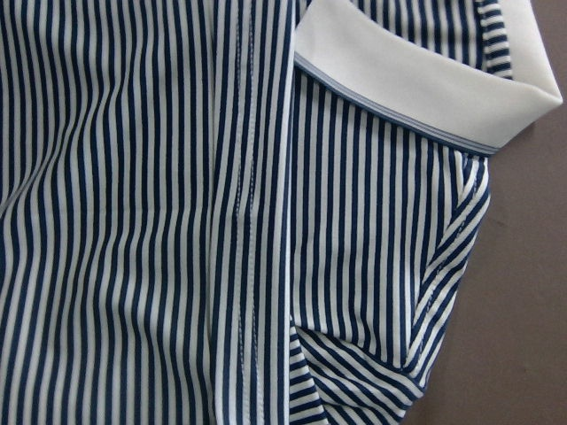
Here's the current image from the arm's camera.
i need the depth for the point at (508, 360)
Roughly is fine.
around 20 centimetres
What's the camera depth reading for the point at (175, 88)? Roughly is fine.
around 21 centimetres
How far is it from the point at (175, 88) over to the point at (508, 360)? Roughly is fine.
around 21 centimetres
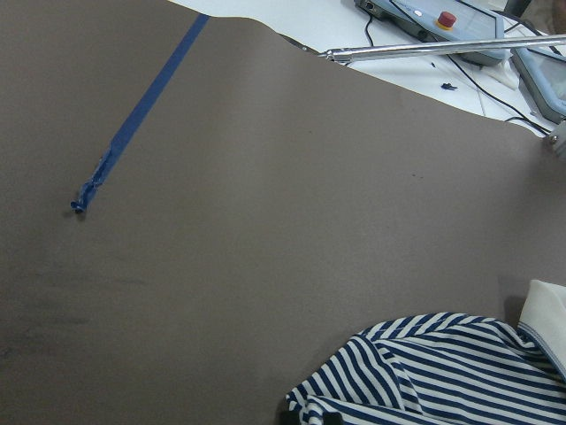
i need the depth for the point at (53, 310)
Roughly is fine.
around 19 centimetres
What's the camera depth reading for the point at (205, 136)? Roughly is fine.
around 29 centimetres
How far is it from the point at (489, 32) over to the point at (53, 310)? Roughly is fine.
around 87 centimetres
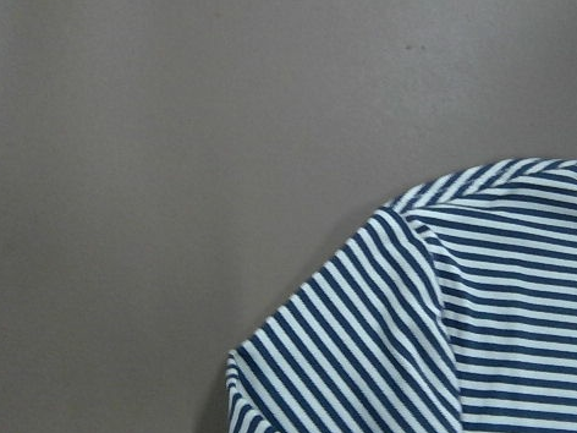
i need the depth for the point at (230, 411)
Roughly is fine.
around 20 centimetres
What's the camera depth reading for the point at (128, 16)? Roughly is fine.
around 26 centimetres
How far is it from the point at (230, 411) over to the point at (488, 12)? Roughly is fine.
around 22 centimetres
